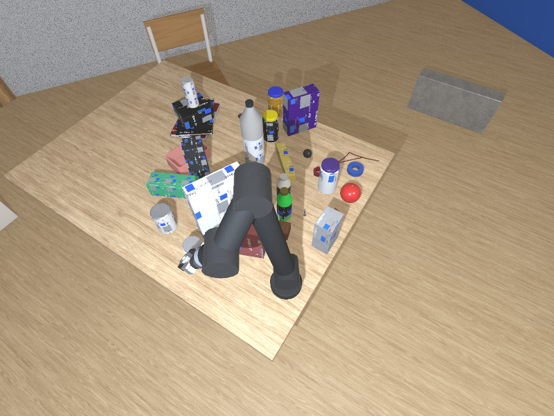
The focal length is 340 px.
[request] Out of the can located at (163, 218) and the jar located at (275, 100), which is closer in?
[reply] can
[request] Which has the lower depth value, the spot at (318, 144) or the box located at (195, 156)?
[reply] box located at (195, 156)
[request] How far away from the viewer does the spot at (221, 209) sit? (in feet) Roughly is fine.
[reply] 4
